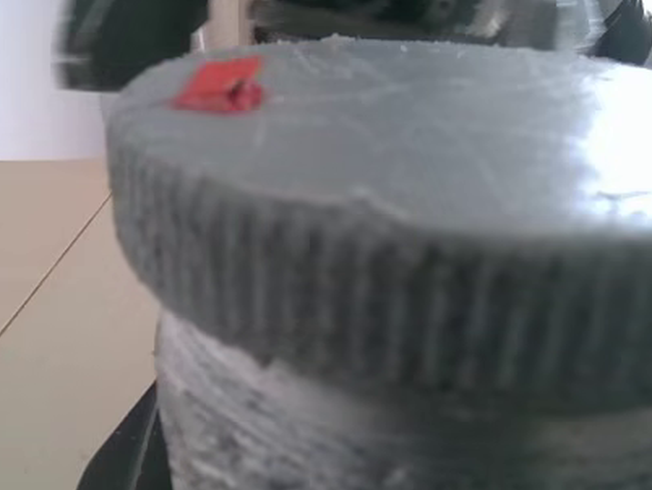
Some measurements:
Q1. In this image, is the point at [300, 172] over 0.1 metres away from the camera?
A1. No

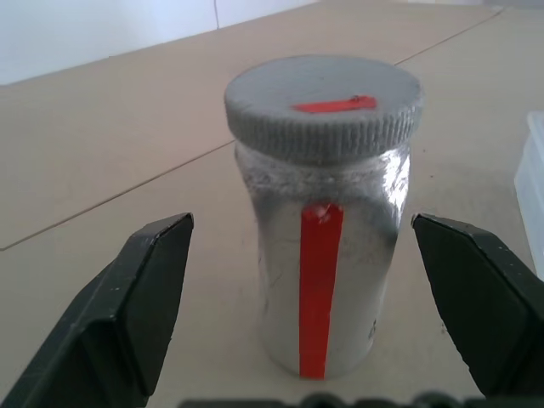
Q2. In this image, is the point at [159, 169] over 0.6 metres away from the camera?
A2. No

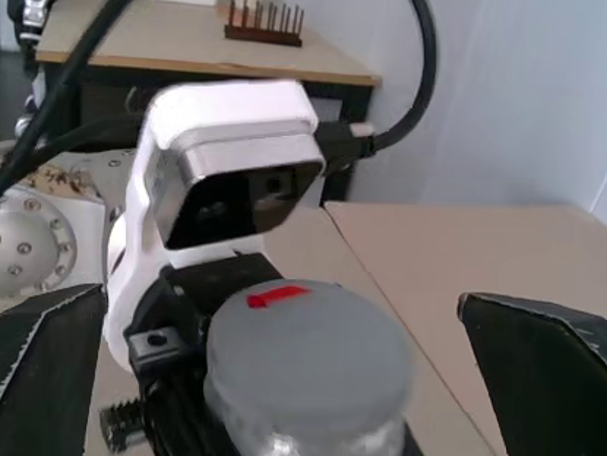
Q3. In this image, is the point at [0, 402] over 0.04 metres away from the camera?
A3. Yes

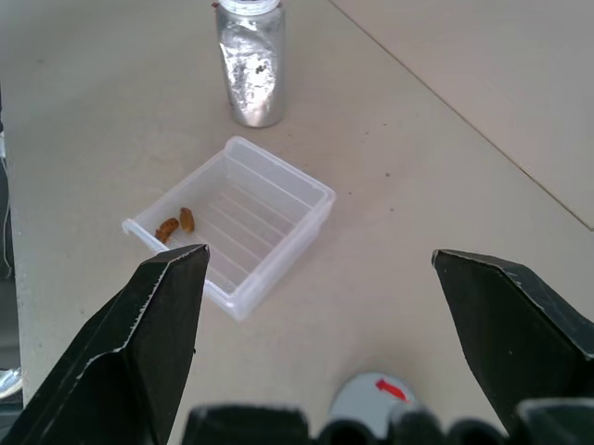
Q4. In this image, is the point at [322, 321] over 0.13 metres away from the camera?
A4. Yes

